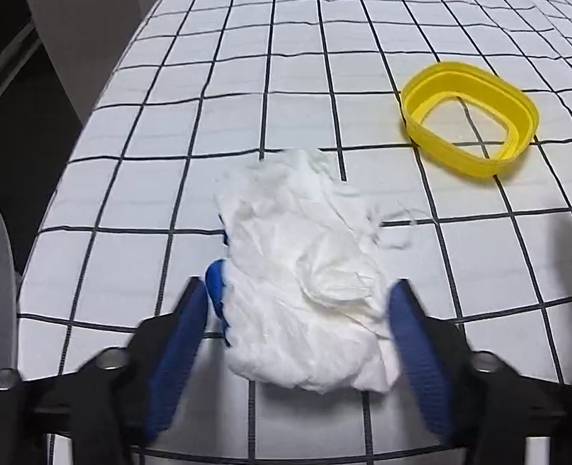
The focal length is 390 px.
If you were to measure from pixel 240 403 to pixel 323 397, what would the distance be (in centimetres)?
2.9

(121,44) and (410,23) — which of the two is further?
(121,44)

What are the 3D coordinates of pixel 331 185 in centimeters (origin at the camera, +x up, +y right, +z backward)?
(1.6, 1.6, -13.5)

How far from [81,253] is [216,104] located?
0.115 meters

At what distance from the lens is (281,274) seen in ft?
0.373

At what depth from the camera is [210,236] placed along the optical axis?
165 millimetres

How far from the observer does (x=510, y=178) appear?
170 millimetres

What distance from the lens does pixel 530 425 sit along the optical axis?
0.060 m

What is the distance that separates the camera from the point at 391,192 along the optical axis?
17.2cm

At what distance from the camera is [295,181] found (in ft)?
0.439

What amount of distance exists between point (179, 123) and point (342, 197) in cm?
12.1

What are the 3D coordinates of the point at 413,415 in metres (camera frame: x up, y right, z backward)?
(-0.064, 0.043, -0.118)

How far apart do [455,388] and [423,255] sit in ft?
0.285

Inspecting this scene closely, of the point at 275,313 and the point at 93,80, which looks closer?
the point at 275,313

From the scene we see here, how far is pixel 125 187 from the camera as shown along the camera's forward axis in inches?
7.21

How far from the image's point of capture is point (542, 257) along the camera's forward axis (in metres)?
0.145

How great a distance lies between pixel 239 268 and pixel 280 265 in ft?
0.040

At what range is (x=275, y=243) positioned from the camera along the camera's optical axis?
0.119 m

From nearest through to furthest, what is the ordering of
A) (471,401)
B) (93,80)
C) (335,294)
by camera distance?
(471,401), (335,294), (93,80)

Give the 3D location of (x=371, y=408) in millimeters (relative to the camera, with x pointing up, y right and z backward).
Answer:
(-61, 29, -121)

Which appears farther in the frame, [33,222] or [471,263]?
[33,222]

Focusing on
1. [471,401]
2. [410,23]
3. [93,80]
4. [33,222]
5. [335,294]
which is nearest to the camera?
[471,401]

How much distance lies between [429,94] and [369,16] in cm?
11.8
